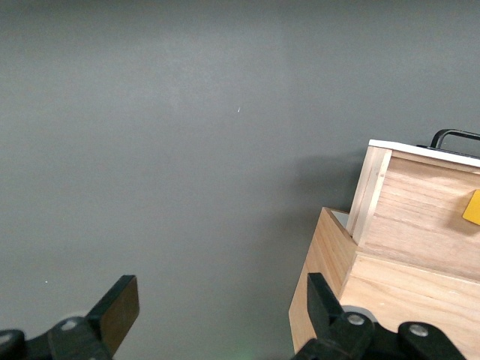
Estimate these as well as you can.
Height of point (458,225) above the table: 12.4 centimeters.
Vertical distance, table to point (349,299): 21.1 centimeters.
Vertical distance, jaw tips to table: 42.4 centimeters.
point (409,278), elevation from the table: 21.1 centimeters.
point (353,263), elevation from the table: 20.8 centimeters.
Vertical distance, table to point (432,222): 12.3 centimeters.
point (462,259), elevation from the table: 12.8 centimeters.
